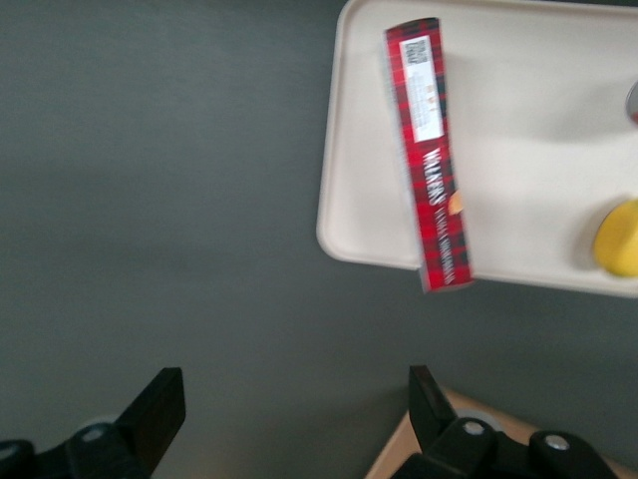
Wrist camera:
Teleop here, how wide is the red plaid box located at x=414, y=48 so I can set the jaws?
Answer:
3.5 cm
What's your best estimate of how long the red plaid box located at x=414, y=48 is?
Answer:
20.4 cm
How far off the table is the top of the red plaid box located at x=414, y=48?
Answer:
11.0 cm
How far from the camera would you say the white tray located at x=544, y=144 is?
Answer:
38.0 cm
